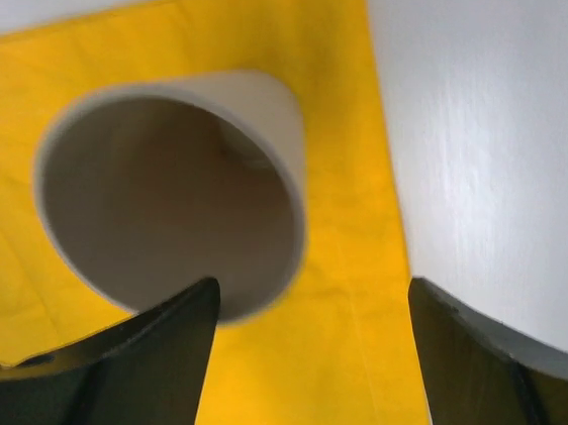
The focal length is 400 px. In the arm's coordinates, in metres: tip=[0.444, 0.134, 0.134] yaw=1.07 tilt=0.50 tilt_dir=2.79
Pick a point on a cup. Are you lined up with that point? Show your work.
Cup: at (169, 182)
Going straight down, the gripper lands at: (330, 196)
Offset right in the picture ≈ -0.073 m
Offset up in the picture ≈ 0.024 m
Picture right, in the arm's axes = (cos(yaw), sin(yaw)) = (cos(1.07), sin(1.07)) = (0.480, 0.877)
Picture up, in the arm's axes = (-sin(yaw), cos(yaw)) = (-0.877, 0.480)
Move = offset right × picture right + offset up × picture up = -0.073 × (0.480, 0.877) + 0.024 × (-0.877, 0.480) = (-0.056, -0.053) m
Goal = tip + move = (0.444, 0.134) + (-0.056, -0.053) = (0.388, 0.081) m
Length of the move = √((-0.056)² + (-0.053)²) = 0.077 m
Lined up (within 0.02 m)? 0.077 ≥ 0.02, so no
